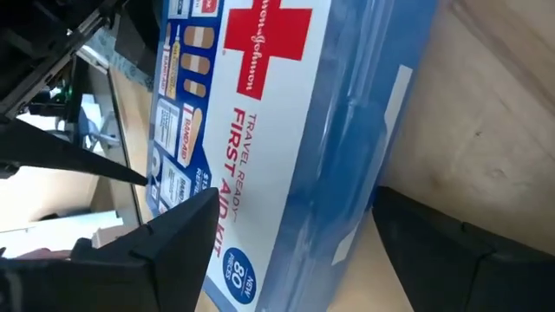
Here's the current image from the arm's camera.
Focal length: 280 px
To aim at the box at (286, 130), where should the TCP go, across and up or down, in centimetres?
left 0.7 cm, up 3.1 cm
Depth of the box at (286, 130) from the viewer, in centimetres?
9.1 cm
